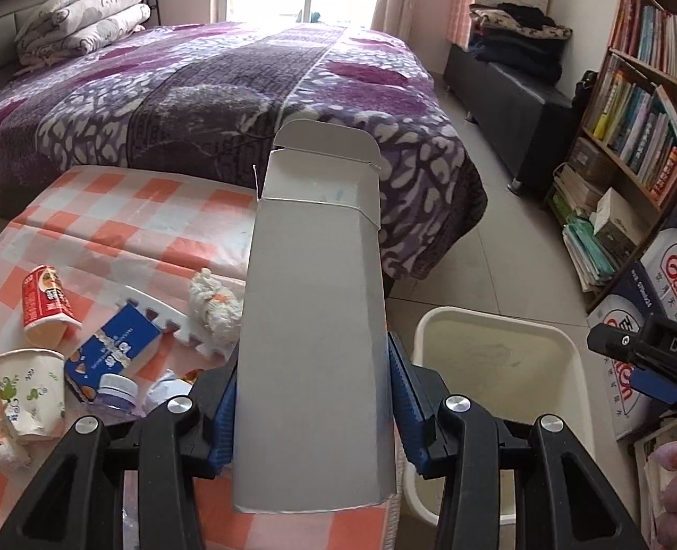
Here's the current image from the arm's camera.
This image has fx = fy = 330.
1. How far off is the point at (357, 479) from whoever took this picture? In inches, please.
3.1 inches
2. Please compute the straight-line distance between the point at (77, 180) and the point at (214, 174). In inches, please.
10.0 inches
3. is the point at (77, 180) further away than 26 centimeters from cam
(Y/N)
Y
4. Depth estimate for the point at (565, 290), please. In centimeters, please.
77.7 centimeters
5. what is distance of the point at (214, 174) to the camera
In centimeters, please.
45.1 centimeters
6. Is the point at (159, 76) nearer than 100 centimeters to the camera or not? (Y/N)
Y
